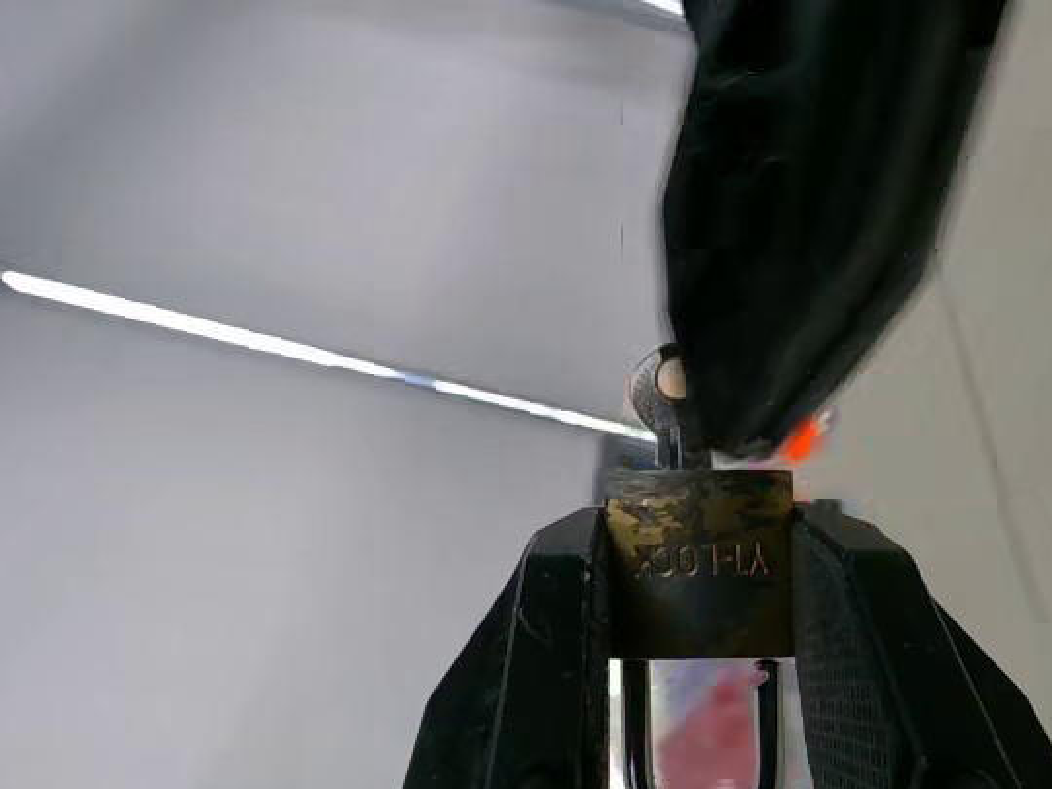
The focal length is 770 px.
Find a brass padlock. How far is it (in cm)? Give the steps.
Position in the image: (698, 536)
Opposite edges: (699, 470), (699, 657)
Size in the image = 657 − 470 = 187 px
True size ≈ 2.3 cm
Depth = focal length × true size ÷ size in the image = 770 × 2.3 ÷ 187 = 9.5 cm
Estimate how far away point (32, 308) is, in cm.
94.3
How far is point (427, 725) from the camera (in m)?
0.064
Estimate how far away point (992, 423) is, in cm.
33.7
